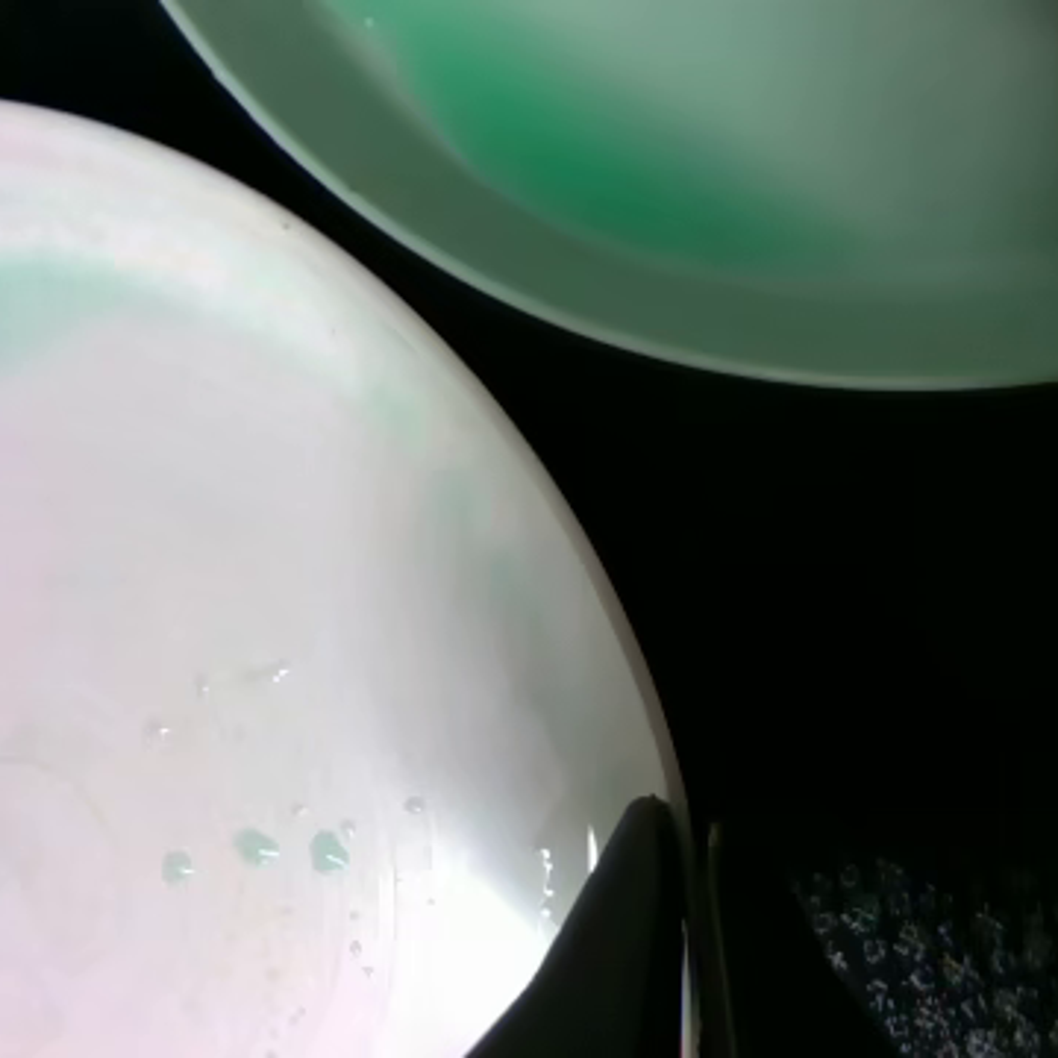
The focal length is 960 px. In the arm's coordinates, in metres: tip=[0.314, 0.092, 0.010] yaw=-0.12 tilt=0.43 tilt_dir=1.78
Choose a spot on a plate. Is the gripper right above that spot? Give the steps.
Plate: pixel (204, 733)
Where the gripper would land: (690, 822)
Error right in the picture ≈ -0.059 m
Error up in the picture ≈ 0.009 m
Picture right, in the arm's axes = (cos(yaw), sin(yaw)) = (cos(-0.12), sin(-0.12)) = (0.993, -0.120)
Picture up, in the arm's axes = (-sin(yaw), cos(yaw)) = (0.120, 0.993)
Move = error right × picture right + error up × picture up = -0.059 × (0.993, -0.120) + 0.009 × (0.120, 0.993) = (-0.058, 0.016) m
Goal = tip + move = (0.314, 0.092) + (-0.058, 0.016) = (0.256, 0.108) m
Length of the move = √((-0.058)² + 0.016²) = 0.060 m
Lined up (within 0.02 m)? 0.060 ≥ 0.02, so no
